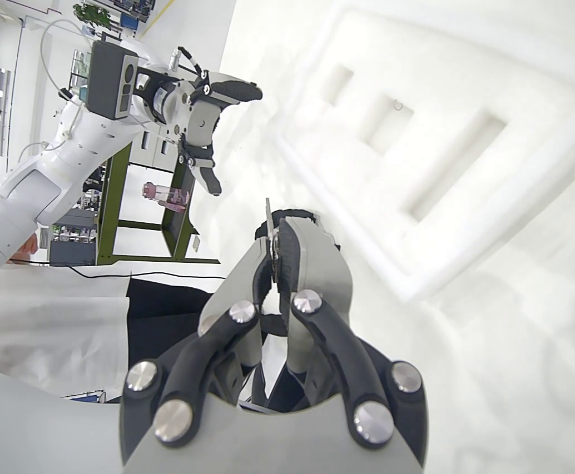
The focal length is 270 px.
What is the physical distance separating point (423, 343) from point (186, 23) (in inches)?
161.56

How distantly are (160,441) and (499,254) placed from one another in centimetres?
25.5

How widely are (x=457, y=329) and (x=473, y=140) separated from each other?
0.534ft

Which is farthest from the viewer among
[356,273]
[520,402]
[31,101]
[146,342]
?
[31,101]

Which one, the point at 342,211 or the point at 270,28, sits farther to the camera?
the point at 270,28

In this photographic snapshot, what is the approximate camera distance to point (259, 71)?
1.624ft

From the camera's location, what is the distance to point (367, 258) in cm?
26.6

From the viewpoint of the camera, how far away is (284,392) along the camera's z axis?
77.5cm

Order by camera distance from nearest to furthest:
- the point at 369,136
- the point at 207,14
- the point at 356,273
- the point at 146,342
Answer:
the point at 369,136 < the point at 356,273 < the point at 146,342 < the point at 207,14

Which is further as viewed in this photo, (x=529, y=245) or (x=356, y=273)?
(x=356, y=273)

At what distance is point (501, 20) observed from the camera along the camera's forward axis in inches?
8.07

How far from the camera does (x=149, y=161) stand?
1688 mm

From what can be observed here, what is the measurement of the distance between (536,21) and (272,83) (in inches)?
14.50

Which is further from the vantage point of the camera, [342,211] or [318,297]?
[342,211]

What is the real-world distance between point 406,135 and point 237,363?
24.6cm

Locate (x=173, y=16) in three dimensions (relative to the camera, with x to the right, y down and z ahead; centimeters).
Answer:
(-158.2, -304.3, 346.5)

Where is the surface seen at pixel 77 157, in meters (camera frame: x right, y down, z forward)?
(-0.347, -0.131, 0.420)

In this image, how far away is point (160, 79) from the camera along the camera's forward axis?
0.330 meters

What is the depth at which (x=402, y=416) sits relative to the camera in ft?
0.201

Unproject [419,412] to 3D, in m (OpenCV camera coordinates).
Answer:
(0.031, 0.042, 0.062)

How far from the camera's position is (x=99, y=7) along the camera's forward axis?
13.998ft

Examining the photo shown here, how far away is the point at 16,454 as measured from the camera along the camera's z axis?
0.241m

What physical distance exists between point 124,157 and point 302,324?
1087 millimetres
